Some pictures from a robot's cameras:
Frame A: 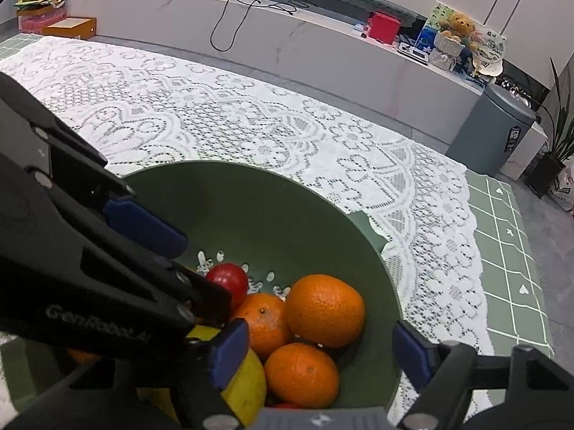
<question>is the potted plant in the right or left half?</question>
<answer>right</answer>
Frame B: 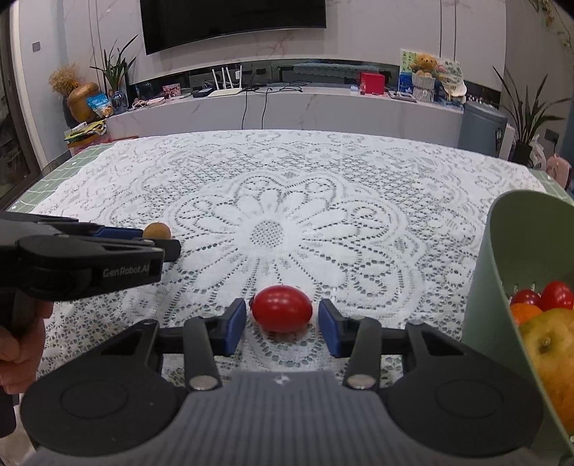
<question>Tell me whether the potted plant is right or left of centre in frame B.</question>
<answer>left</answer>
